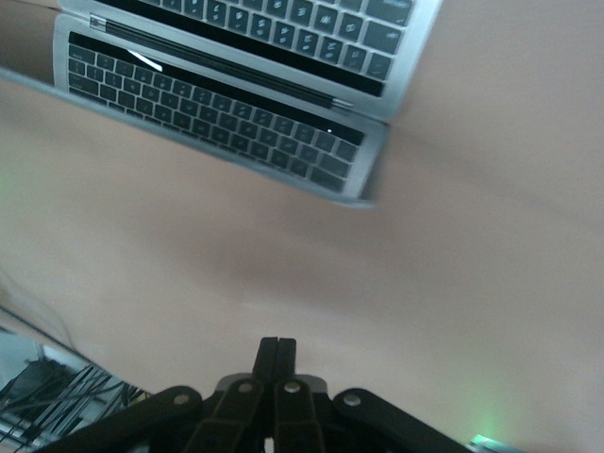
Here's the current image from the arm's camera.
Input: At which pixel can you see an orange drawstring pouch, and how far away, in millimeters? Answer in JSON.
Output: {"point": null, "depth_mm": null}
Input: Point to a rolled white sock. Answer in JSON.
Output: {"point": null}
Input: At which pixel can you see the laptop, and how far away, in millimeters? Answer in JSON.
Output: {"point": [236, 104], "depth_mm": 314}
